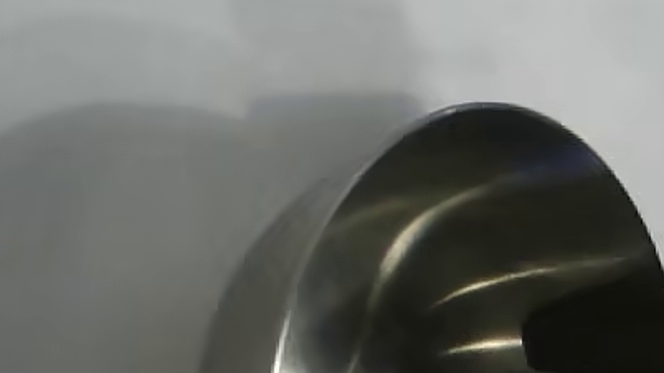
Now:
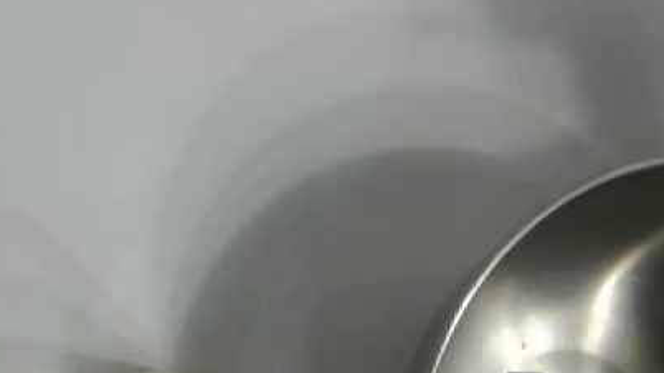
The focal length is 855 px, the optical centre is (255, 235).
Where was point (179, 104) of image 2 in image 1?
out of view
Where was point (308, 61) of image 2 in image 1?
out of view
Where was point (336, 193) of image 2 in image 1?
out of view
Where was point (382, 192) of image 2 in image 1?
out of view
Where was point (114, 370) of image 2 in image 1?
out of view
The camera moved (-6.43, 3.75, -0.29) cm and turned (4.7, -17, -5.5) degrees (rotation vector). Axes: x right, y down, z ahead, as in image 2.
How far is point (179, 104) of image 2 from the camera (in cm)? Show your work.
Match in image 1: out of view, so can't triangulate
Estimated depth ≈ 34.4 cm
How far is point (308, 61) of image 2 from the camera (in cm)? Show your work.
Match in image 1: out of view, so can't triangulate
Estimated depth ≈ 35.9 cm
